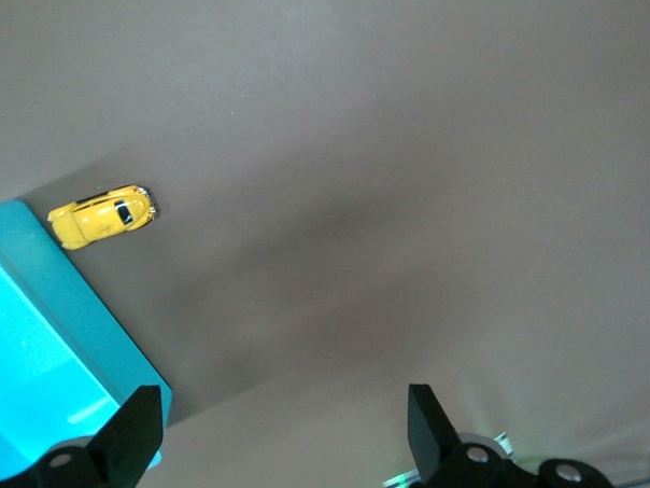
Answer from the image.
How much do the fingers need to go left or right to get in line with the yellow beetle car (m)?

left: 0.191 metres

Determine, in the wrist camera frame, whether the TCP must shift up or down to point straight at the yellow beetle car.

up

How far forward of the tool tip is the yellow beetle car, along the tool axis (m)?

approx. 0.278 metres

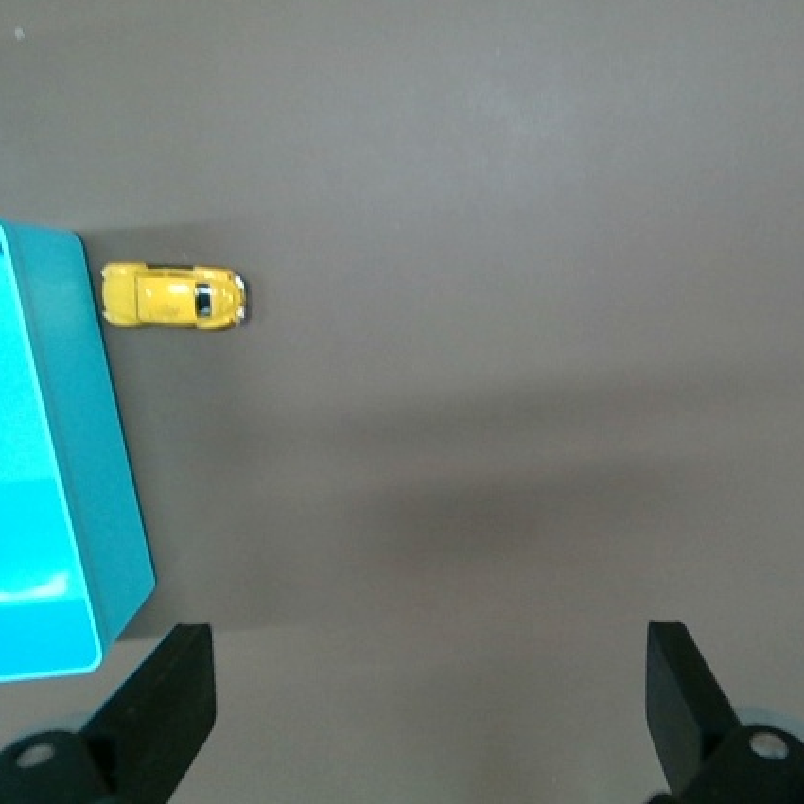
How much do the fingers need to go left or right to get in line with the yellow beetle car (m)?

left: 0.196 metres

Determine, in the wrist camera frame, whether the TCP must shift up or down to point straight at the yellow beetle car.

up

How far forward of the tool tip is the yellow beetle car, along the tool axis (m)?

approx. 0.387 metres

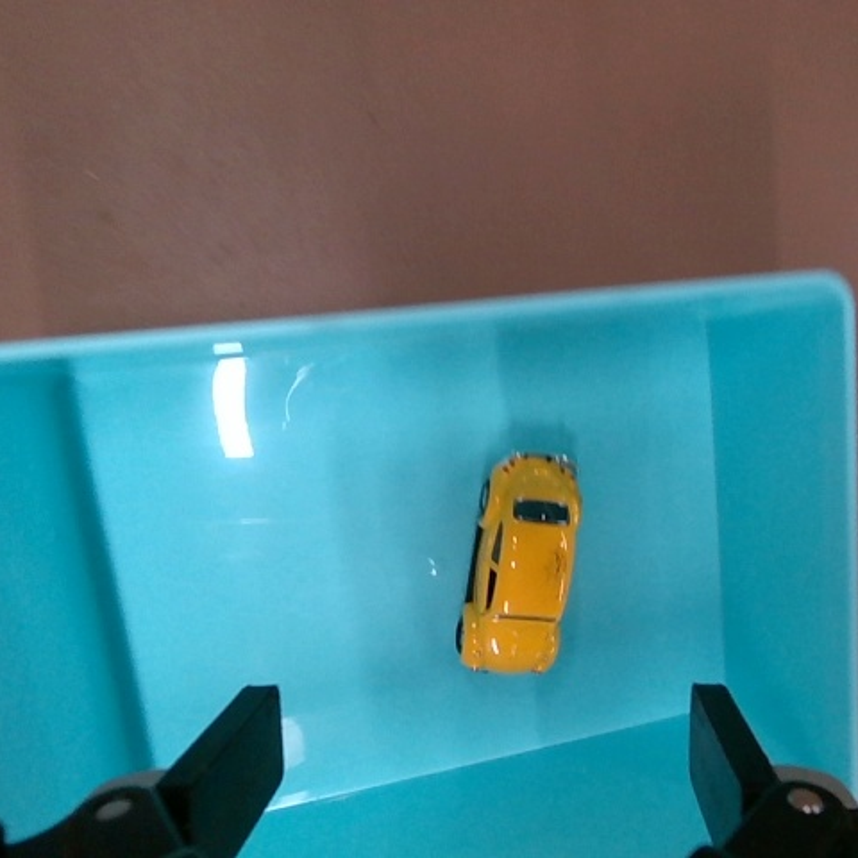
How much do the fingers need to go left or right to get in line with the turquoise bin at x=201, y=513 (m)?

left: 0.136 metres

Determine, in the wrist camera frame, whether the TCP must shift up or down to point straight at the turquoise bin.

up

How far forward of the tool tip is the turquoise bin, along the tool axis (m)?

approx. 0.143 metres

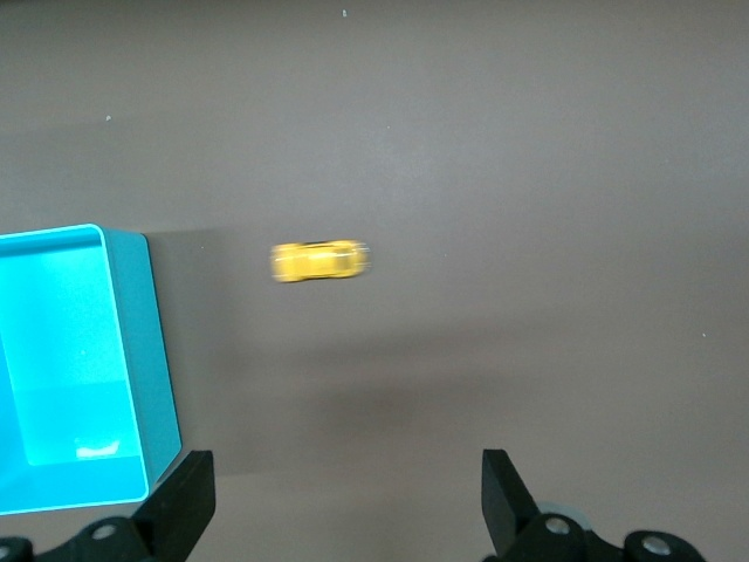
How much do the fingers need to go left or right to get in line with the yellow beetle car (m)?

left: 0.043 metres

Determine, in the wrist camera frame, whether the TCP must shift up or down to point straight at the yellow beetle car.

up

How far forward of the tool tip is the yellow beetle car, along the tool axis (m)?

approx. 0.421 metres

